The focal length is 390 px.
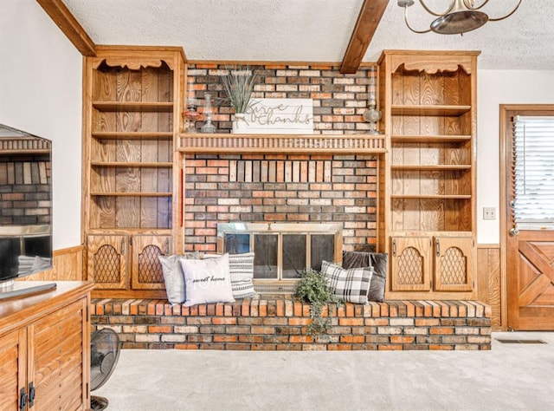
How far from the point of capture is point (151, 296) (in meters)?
3.26

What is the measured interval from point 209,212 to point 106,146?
1.12 meters

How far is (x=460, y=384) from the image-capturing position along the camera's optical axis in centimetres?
235

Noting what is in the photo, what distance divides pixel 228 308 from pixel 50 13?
240 cm

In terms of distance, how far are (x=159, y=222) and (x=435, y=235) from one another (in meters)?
2.44

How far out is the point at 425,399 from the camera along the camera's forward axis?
2162 millimetres

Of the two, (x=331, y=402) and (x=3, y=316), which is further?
(x=331, y=402)

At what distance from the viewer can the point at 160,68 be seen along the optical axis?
3484 millimetres

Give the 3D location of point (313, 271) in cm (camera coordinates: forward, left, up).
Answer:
(326, -31, -56)

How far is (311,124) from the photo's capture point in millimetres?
3490

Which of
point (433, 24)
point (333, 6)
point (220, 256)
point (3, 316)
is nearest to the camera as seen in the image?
point (3, 316)

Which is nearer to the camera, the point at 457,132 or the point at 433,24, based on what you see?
the point at 433,24

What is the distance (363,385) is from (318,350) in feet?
2.02

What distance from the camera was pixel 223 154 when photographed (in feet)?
11.5

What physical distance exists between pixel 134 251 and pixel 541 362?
3.21 meters

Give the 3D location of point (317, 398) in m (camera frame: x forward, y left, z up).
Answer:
(2.17, -0.23, -1.08)

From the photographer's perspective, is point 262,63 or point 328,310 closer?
point 328,310

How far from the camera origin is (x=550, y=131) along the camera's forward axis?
11.7 feet

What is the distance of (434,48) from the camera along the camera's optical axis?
3.27 metres

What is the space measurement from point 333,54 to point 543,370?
9.33 feet

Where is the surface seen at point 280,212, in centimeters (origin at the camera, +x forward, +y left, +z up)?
(351, -3, -6)

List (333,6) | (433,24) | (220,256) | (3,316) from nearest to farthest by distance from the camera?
(3,316) → (433,24) → (333,6) → (220,256)

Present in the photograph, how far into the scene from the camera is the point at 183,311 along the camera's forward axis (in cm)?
294
